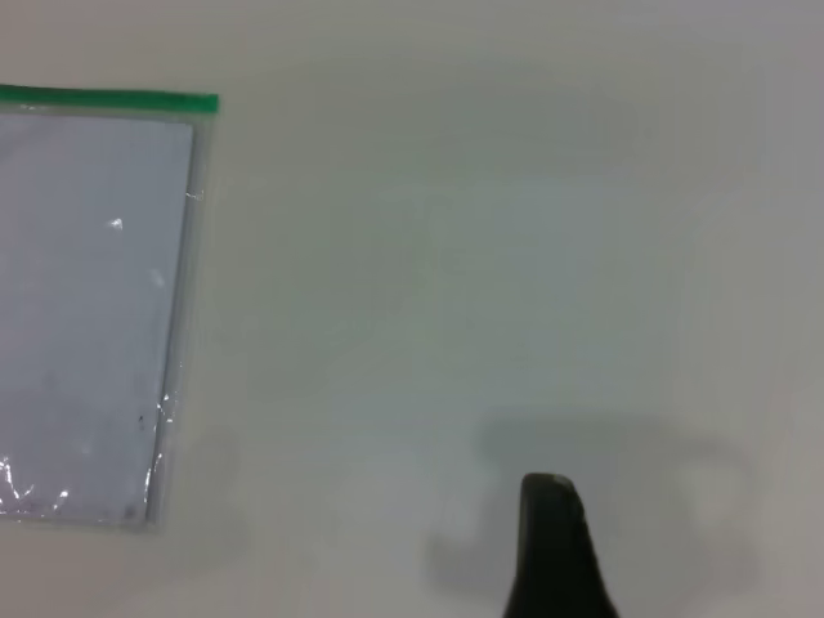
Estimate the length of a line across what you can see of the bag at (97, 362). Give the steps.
Real span ~ 24.0 cm
Edge pixels: (91, 524), (109, 91)
Apparent span = sqrt((109 - 91)**2 + (524 - 91)**2) = 433 px
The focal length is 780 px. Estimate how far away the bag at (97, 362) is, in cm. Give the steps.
Distance = focal length * real span / apparent span = 780 * 24.0 / 433 = 43.2 cm
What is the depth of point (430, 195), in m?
0.43
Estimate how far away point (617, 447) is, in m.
0.41
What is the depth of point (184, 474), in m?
0.41
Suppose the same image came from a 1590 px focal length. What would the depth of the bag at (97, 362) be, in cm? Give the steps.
Distance = focal length * real span / apparent span = 1590 * 24.0 / 433 = 88.1 cm
